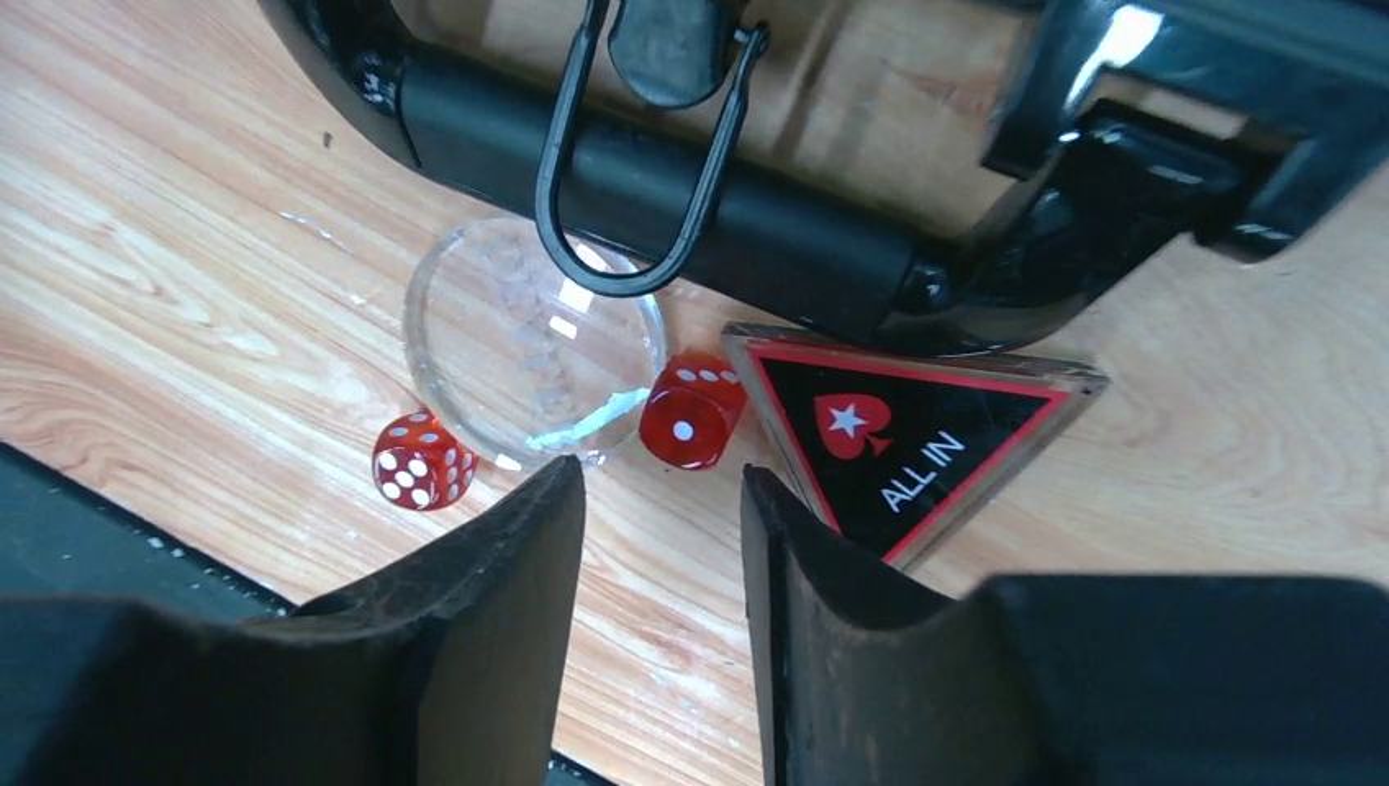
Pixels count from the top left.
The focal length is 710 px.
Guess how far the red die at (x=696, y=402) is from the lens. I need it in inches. Roughly 5.5 inches from the viewpoint.
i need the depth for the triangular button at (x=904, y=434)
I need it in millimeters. Estimated at 134 millimeters.
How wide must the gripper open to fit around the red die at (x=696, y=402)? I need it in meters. 0.018 meters wide.
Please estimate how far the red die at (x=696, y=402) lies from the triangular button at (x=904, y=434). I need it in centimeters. The distance is about 4.0 centimeters.
